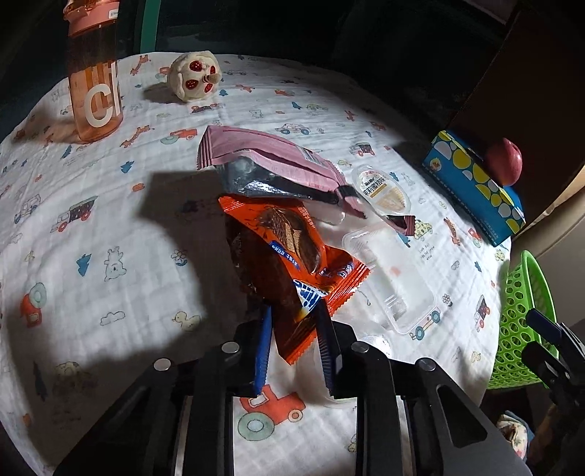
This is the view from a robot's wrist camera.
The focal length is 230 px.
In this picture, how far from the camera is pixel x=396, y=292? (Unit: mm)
186 millimetres
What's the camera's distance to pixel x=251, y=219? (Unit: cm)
12.7 centimetres
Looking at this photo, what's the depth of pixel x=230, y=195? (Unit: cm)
13.3 centimetres
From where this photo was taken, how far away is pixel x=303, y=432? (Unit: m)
0.109 metres
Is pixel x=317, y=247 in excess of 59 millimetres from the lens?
Yes
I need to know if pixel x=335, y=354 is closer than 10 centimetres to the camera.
Yes
